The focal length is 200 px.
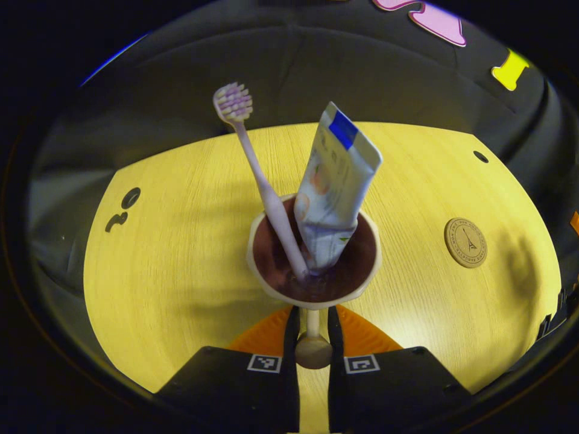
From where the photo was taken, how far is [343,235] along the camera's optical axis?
9.7cm

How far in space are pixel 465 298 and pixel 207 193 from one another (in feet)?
1.297

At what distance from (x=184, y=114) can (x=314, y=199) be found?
0.996ft

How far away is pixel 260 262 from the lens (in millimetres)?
107

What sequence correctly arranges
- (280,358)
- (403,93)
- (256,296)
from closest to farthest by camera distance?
(280,358) → (256,296) → (403,93)

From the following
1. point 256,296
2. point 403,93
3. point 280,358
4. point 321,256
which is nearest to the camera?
point 280,358

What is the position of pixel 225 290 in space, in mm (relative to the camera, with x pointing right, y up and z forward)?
(-73, -90, 189)

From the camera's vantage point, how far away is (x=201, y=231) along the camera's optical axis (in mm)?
233

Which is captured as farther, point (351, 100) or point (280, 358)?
point (351, 100)

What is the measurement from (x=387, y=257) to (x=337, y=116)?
7.39 inches

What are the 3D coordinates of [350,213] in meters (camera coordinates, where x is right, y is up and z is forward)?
(0.027, 0.002, 0.083)

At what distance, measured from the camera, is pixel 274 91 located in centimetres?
24.0

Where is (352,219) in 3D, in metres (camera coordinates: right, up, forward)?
(0.029, -0.001, 0.086)

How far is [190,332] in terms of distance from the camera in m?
0.161

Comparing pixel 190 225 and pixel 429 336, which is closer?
pixel 429 336

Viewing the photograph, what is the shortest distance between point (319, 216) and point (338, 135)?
46 millimetres

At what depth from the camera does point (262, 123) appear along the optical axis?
31.1cm

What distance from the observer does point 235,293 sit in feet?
0.616

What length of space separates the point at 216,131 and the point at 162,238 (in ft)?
0.760

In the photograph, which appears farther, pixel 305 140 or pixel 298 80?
pixel 305 140

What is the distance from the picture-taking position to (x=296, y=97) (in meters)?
0.256

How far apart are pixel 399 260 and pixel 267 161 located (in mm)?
250

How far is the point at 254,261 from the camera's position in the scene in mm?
99
